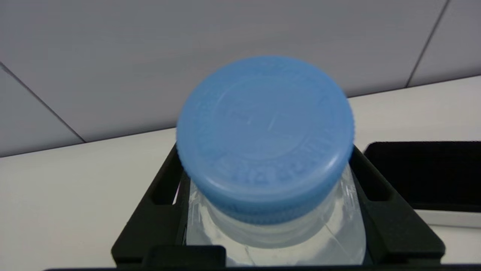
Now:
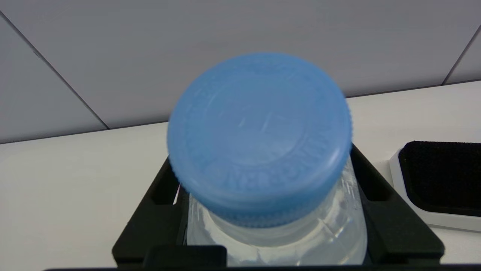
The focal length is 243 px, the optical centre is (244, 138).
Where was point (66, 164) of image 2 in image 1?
[40, 179]
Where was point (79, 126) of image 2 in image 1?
[54, 140]
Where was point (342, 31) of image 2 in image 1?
[304, 39]
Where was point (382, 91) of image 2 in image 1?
[350, 95]
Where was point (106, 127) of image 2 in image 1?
[83, 140]
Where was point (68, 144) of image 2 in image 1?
[43, 159]
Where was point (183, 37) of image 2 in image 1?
[151, 49]
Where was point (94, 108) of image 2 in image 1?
[69, 122]
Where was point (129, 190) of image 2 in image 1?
[103, 202]
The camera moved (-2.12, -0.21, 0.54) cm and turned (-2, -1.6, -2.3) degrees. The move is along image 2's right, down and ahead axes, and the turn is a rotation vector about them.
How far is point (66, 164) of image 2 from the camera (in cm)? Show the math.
Match in image 1: (40, 179)
Lens distortion: small
Corrected for the turn = (40, 179) rotated by (2, 1.6, 2.3) degrees = (51, 162)
Disparity in x = 51 - 66 = -15 px
Pixels from centre = 51 - 244 = -193 px
Depth = (focal length * move right - pixels from centre * move ahead) / disparity = (243 * (-2.12) - (-193) * 0.54) / (-15) = (-515.16 - (-104.22)) / (-15) = -410.94 / (-15) = 27.4 cm
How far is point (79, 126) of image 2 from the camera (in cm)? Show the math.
Match in image 1: (54, 140)
Lens distortion: small
Corrected for the turn = (54, 140) rotated by (2, 1.6, 2.3) degrees = (65, 124)
Disparity in x = 65 - 79 = -14 px
Pixels from centre = 65 - 244 = -179 px
Depth = (focal length * move right - pixels from centre * move ahead) / disparity = (243 * (-2.12) - (-179) * 0.54) / (-14) = (-515.16 - (-96.66)) / (-14) = -418.5 / (-14) = 29.9 cm
